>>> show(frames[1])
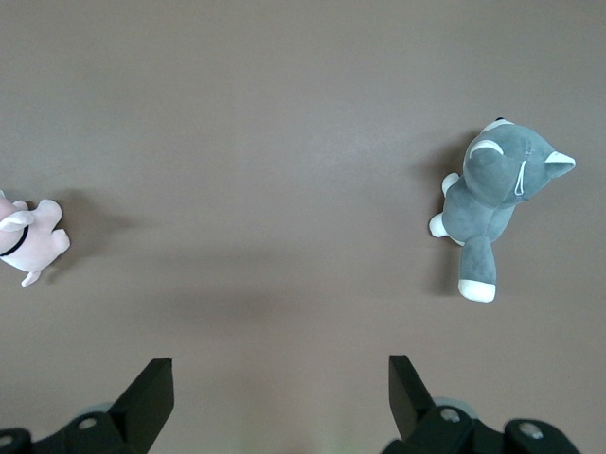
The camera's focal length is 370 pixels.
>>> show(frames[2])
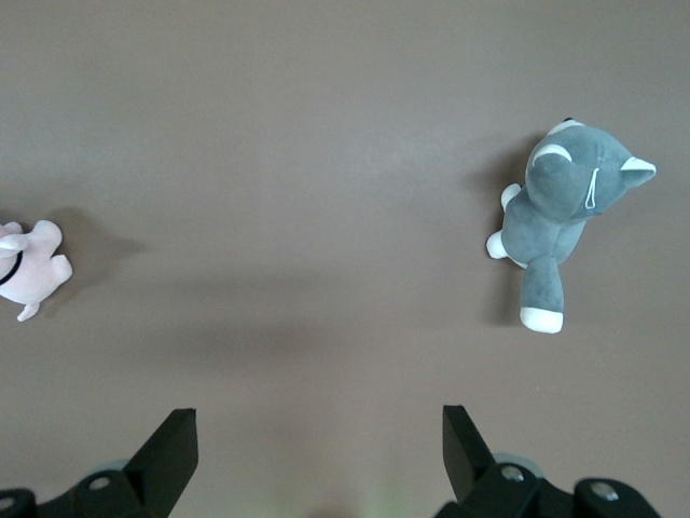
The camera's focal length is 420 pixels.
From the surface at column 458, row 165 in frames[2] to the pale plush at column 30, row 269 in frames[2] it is twenty-four inches.
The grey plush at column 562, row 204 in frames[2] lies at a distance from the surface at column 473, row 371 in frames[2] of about twelve inches.
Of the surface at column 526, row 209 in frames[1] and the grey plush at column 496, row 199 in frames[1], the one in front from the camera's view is the grey plush at column 496, row 199 in frames[1].
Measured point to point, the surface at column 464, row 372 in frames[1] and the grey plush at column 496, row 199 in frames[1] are fourteen inches apart.
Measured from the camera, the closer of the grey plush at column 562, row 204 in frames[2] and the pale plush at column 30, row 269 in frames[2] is the grey plush.
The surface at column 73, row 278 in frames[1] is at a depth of twenty-six inches.
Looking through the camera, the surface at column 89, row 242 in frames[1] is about twenty-five inches away.
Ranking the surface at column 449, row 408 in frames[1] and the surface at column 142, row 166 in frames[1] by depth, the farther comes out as the surface at column 142, row 166 in frames[1].
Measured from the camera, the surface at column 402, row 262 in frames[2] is twenty-five inches away.
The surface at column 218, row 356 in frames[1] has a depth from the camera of twenty-six inches.
